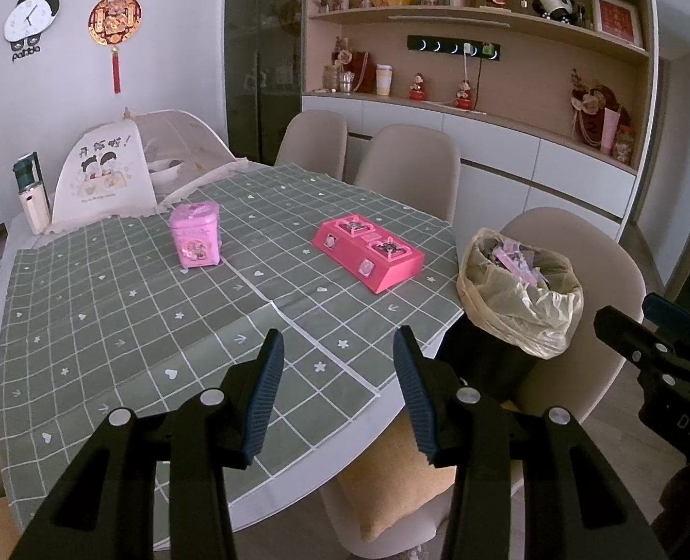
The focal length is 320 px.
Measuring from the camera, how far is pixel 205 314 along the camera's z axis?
40.5 cm

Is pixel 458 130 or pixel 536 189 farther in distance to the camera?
pixel 458 130

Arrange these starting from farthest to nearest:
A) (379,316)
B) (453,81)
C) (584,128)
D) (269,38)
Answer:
(269,38) → (453,81) → (584,128) → (379,316)

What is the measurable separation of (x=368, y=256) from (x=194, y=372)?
0.296 meters

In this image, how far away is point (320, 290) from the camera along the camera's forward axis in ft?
1.518

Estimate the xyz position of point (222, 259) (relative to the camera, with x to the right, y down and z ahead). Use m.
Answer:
(-0.208, -0.033, 0.511)

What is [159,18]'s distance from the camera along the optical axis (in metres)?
1.235

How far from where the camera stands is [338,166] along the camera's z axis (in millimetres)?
1308

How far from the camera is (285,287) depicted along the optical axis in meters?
0.463

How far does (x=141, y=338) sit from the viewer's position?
0.356m

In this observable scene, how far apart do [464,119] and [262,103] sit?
1.292 metres

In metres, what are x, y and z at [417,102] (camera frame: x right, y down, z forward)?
(0.336, -0.797, 1.244)

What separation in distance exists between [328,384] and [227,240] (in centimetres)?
36.1

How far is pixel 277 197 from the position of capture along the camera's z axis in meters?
0.741

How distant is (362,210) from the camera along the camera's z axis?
27.14 inches

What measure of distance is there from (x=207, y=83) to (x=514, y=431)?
2473 mm

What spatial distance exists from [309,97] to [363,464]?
5.498 feet

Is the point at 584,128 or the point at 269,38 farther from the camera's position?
the point at 269,38

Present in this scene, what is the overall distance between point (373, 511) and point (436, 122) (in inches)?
51.84

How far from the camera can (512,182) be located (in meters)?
1.079

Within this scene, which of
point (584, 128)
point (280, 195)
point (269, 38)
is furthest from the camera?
point (269, 38)

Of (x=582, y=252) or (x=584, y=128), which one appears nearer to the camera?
(x=582, y=252)

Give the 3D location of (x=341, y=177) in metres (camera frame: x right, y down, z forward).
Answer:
(-0.016, -0.438, 1.315)
